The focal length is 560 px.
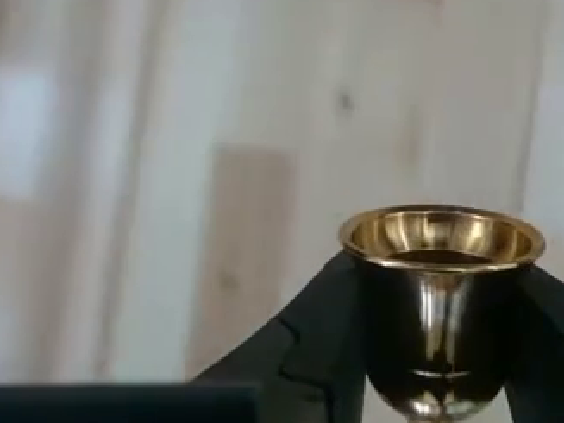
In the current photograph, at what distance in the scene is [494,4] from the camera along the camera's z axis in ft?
0.576

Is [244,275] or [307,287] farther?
[244,275]

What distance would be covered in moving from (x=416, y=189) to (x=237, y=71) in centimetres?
7.6

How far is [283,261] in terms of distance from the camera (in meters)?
0.199

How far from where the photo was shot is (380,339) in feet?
0.281

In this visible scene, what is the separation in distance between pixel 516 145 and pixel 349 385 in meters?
0.125

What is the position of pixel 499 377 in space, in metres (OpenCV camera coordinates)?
(0.034, 0.026, 0.084)

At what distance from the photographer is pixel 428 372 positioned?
0.082 meters

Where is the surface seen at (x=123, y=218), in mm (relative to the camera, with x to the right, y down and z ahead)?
(-57, 2, 218)

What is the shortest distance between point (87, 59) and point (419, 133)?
5.07 inches

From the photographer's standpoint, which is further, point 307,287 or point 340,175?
point 340,175

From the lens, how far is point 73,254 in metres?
0.226

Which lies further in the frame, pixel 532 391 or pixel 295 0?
pixel 295 0

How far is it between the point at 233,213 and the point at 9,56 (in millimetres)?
111

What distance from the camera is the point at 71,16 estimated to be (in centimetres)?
22.5

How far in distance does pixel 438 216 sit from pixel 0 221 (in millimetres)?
187

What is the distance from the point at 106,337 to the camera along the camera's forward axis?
0.222 m

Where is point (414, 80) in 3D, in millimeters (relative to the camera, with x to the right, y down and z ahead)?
(45, -44, 182)

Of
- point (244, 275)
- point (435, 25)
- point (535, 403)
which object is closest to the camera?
point (535, 403)

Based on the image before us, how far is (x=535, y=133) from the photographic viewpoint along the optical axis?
172mm

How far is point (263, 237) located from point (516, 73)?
103 mm

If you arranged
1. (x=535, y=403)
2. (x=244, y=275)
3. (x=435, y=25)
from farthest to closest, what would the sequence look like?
(x=244, y=275) → (x=435, y=25) → (x=535, y=403)

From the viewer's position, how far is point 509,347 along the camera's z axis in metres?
0.083
